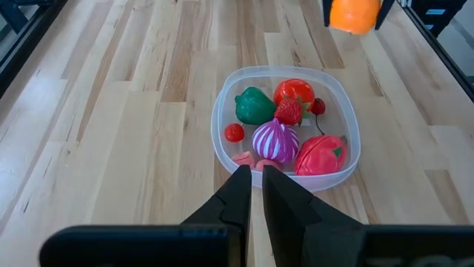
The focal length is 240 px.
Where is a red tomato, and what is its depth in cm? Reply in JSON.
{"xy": [294, 92], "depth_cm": 31.6}
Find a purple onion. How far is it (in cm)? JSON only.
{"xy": [274, 139], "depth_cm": 28.2}
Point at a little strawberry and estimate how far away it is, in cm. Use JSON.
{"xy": [288, 111], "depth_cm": 30.8}
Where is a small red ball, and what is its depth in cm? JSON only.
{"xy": [235, 132], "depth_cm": 31.7}
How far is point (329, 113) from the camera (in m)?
0.359
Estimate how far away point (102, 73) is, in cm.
39.7
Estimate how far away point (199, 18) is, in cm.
48.9
